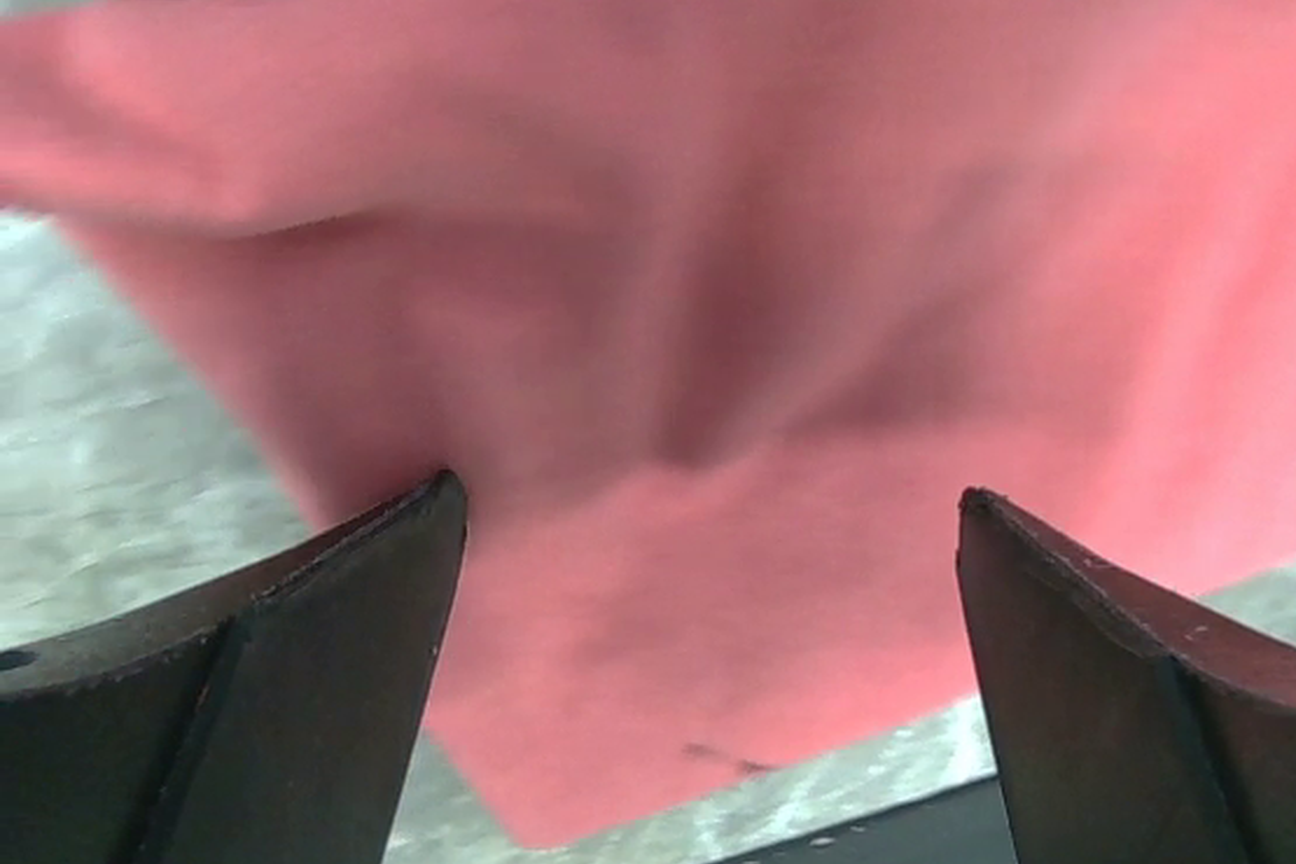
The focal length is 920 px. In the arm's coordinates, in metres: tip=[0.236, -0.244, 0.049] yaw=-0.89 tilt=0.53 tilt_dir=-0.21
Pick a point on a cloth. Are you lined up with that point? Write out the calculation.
Cloth: at (739, 197)
Spot straight below the gripper: (673, 452)
Offset right in the picture ≈ 0.012 m
Offset up in the picture ≈ 0.045 m
Picture right, in the arm's axes = (cos(yaw), sin(yaw)) = (cos(-0.89), sin(-0.89)) = (0.629, -0.777)
Picture up, in the arm's axes = (-sin(yaw), cos(yaw)) = (0.777, 0.629)
Move = offset right × picture right + offset up × picture up = 0.012 × (0.629, -0.777) + 0.045 × (0.777, 0.629) = (0.043, 0.019) m
Goal = tip + move = (0.236, -0.244) + (0.043, 0.019) = (0.279, -0.225) m
Length of the move = √(0.043² + 0.019²) = 0.047 m
Lined up (within 0.02 m)? 0.047 ≥ 0.02, so no
